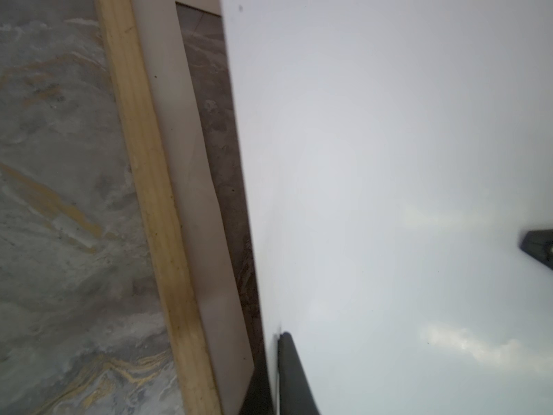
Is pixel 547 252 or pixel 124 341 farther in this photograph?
pixel 547 252

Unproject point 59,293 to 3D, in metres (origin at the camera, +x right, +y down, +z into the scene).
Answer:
(-0.101, 0.038, 0.108)

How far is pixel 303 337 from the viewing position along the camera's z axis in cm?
12.2

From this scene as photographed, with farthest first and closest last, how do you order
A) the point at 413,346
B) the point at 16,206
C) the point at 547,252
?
the point at 547,252
the point at 413,346
the point at 16,206

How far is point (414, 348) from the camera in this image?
12.5 cm

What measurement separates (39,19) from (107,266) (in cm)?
11.7

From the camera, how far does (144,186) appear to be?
115 mm

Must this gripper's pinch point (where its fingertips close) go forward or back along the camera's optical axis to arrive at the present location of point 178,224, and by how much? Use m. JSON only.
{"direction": "forward", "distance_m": 0.029}

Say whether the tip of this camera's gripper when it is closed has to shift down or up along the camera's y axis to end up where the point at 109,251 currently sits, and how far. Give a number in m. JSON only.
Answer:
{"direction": "up", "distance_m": 0.032}

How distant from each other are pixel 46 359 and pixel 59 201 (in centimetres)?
6.7

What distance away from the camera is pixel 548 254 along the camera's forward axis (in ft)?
0.498

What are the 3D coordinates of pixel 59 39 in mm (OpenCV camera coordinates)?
(-109, -79, 119)

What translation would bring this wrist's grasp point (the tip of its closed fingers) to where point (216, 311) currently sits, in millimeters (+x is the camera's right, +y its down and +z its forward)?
(-38, 9, 54)

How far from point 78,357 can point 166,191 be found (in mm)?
84

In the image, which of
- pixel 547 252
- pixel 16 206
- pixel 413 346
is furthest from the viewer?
pixel 547 252

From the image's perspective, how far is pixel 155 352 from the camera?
127mm

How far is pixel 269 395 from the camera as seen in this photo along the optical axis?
6.3 centimetres

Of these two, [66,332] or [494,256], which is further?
[494,256]

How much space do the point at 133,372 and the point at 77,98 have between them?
0.136 meters

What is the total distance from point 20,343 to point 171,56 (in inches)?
6.21

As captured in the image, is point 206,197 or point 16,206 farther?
point 206,197

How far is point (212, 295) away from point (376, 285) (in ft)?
0.319

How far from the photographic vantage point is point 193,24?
0.520 feet

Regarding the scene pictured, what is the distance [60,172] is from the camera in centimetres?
11.3

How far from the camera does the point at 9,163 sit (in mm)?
104

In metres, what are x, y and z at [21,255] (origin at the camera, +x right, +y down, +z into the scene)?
(-0.113, 0.020, 0.103)

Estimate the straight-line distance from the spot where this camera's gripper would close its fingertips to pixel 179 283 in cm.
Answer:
5.8
